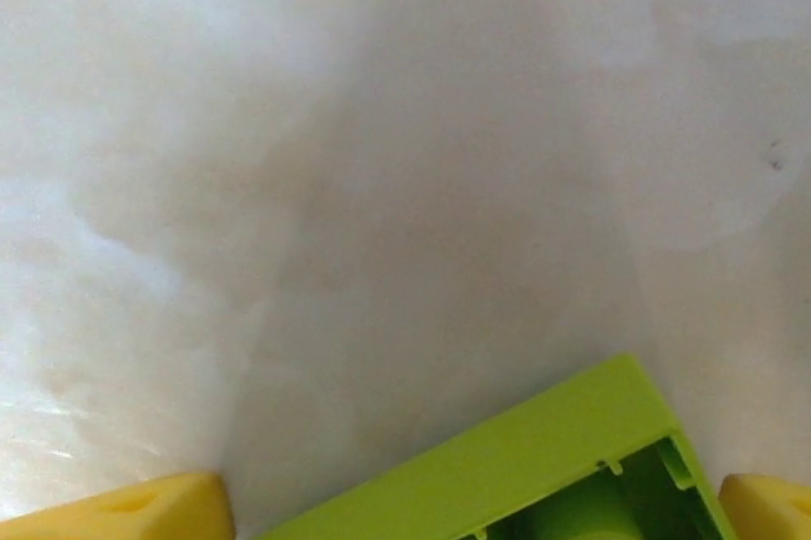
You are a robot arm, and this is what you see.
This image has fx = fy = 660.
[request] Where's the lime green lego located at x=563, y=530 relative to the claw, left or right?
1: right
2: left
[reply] 1: right
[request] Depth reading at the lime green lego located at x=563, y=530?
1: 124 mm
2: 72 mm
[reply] 2: 72 mm
